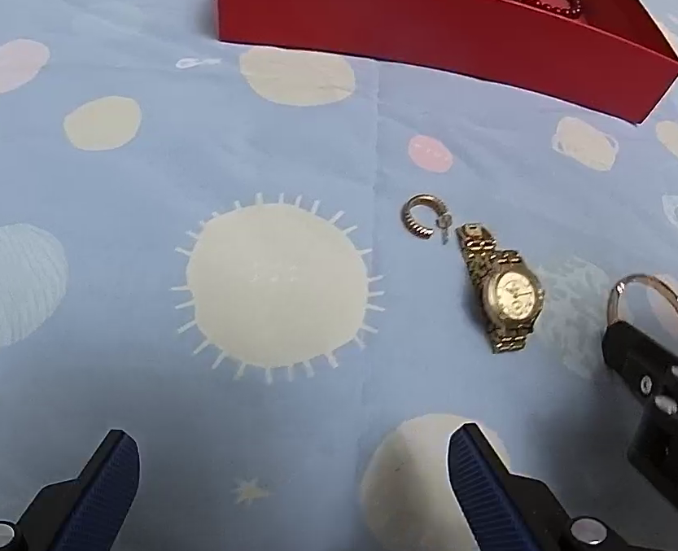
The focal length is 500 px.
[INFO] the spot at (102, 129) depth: 18.6 centimeters
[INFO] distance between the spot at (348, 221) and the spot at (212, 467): 9.7 centimeters
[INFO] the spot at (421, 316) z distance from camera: 16.9 centimeters
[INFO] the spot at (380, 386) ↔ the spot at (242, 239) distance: 6.9 centimeters
